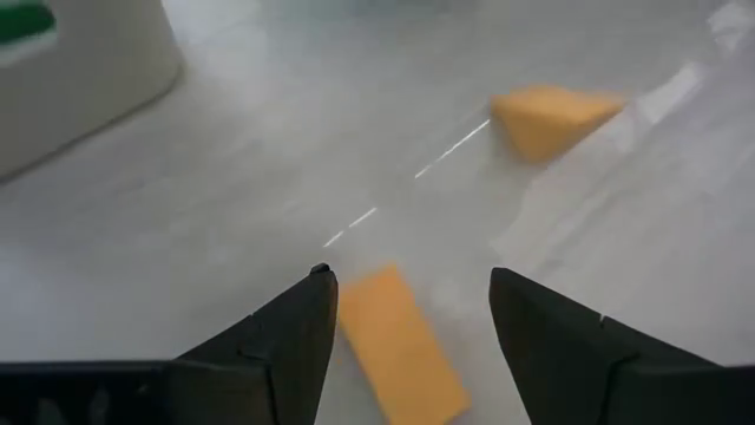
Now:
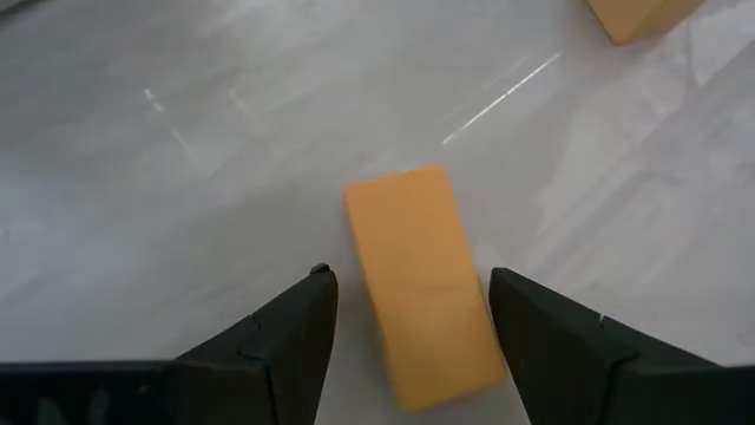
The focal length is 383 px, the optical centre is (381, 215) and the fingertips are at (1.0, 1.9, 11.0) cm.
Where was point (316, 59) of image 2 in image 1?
[310, 170]
